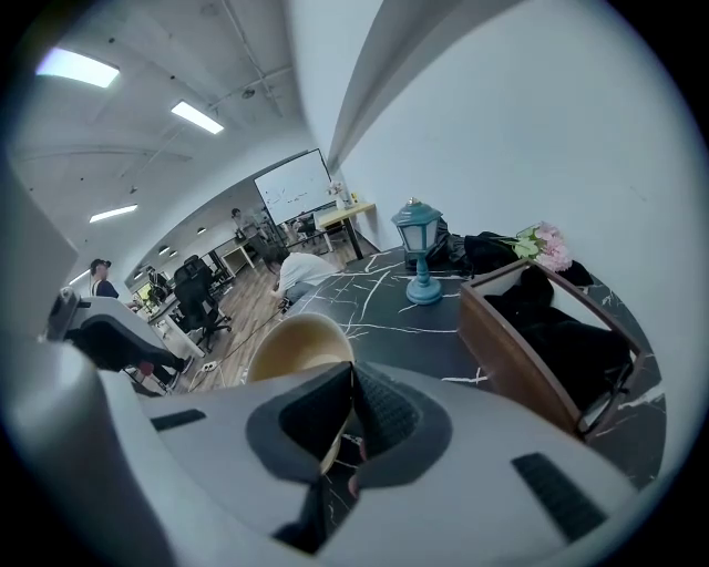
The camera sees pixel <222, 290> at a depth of 3.32 m.
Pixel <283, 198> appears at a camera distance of 2.45 m.
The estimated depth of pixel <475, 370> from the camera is 0.18 m.
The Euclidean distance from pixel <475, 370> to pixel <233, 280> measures 4.84 m.
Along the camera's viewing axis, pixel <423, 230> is 0.23 m out.
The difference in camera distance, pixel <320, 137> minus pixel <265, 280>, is -0.87 m.
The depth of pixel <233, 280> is 3.75 m.
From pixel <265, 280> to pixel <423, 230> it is 3.18 m.
